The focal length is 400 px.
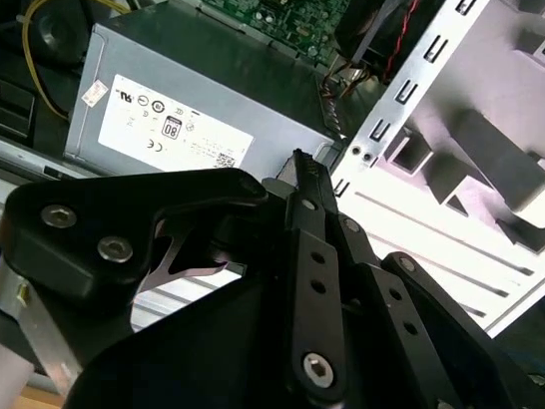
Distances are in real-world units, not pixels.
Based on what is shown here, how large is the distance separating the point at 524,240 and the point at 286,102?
1.028ft

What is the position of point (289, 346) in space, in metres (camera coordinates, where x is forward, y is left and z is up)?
(0.065, -0.003, -0.023)

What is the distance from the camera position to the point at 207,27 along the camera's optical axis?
0.940 ft

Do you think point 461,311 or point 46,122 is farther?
point 46,122

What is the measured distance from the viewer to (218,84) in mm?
201

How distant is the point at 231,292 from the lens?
8.3 cm

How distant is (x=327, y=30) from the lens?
31.5cm

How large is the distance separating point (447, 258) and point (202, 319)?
17.32 inches

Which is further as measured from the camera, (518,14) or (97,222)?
(518,14)

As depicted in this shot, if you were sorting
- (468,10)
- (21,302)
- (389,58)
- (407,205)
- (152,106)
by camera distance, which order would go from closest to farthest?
(21,302), (468,10), (389,58), (152,106), (407,205)

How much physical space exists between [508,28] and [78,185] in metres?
0.358

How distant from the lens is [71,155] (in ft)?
0.741

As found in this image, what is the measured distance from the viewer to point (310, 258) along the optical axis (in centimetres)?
9.0

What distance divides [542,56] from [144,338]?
0.361m

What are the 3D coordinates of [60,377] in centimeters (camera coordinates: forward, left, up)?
(6.9, 3.7, -3.0)

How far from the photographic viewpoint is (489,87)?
0.342 meters

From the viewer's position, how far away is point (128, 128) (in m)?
0.216

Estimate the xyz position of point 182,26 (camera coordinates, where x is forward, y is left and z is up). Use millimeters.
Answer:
(256, 59, 116)

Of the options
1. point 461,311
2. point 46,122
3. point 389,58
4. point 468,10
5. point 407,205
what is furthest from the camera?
point 407,205

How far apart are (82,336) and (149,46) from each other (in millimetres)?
166

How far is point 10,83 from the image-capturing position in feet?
0.698

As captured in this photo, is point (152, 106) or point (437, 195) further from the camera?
point (437, 195)

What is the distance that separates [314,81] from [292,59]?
4.5 centimetres
